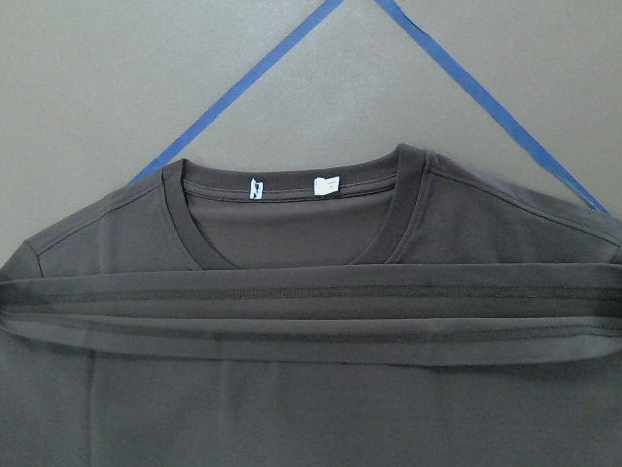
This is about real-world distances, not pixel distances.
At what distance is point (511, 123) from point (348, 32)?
0.448ft

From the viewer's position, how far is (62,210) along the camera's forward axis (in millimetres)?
383

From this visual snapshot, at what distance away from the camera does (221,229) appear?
1.156 feet

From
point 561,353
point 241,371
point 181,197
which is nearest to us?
point 561,353

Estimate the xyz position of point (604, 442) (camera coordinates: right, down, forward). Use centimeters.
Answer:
(17.7, 12.6, 27.7)

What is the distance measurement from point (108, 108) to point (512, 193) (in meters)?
0.321

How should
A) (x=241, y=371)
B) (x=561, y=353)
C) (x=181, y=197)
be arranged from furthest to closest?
(x=181, y=197), (x=241, y=371), (x=561, y=353)

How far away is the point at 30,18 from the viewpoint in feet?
1.375

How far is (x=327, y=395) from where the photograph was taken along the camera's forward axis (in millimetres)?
317

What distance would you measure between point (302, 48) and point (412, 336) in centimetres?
22.8

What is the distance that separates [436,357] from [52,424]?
29.7 centimetres

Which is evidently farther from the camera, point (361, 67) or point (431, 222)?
point (361, 67)

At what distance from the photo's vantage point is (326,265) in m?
0.331

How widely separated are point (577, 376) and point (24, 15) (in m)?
0.529

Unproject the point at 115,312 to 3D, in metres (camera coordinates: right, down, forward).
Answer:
(-0.151, 0.061, 0.360)

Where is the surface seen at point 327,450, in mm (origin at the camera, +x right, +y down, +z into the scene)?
(11, 146, 311)

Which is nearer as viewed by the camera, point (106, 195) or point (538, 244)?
point (538, 244)

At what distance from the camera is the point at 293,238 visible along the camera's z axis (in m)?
0.339

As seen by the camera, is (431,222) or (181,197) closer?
(431,222)

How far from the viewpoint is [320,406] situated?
1.039 feet

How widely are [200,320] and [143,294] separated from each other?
5.2cm

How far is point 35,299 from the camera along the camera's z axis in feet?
1.236

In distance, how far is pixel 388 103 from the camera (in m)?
0.335
